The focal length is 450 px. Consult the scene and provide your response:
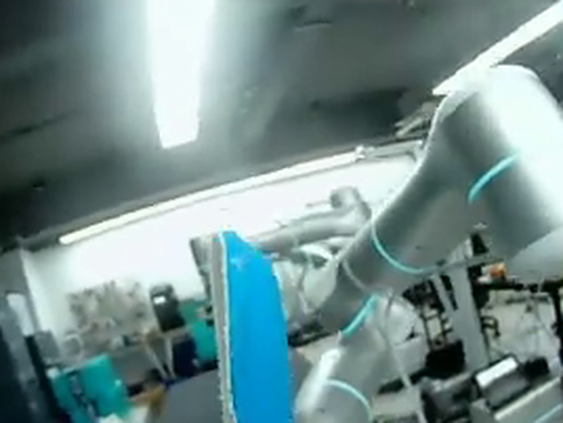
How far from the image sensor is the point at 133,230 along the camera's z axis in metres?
4.96

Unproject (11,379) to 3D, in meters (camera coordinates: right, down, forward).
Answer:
(-1.129, 0.655, 1.501)

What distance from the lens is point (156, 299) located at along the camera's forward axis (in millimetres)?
4809

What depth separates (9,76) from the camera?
103.30 inches

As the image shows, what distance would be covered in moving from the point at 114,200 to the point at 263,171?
66.56 inches

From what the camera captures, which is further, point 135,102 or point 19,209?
point 19,209

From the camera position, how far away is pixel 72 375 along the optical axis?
1.72m

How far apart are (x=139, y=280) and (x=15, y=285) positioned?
1582 millimetres

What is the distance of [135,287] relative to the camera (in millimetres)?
4840

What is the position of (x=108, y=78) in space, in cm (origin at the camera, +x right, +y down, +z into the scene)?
(-131.5, -107.0, 316.6)

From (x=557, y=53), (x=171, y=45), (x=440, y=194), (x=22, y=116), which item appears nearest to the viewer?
(x=440, y=194)

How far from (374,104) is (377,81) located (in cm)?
59.2

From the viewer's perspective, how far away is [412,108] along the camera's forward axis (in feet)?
16.77

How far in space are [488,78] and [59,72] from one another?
3.21 m

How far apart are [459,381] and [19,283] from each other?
188.58 inches

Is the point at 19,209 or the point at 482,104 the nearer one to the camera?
the point at 482,104

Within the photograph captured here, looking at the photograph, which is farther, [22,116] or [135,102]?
[135,102]

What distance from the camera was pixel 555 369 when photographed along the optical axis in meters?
1.74

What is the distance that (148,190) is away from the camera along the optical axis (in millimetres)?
4770

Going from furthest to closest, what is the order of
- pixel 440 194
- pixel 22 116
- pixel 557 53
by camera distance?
pixel 557 53, pixel 22 116, pixel 440 194

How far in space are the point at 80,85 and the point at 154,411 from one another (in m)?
2.52

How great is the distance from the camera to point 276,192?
5.16m

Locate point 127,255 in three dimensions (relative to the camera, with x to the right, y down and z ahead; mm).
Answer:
(-1778, 474, 4895)
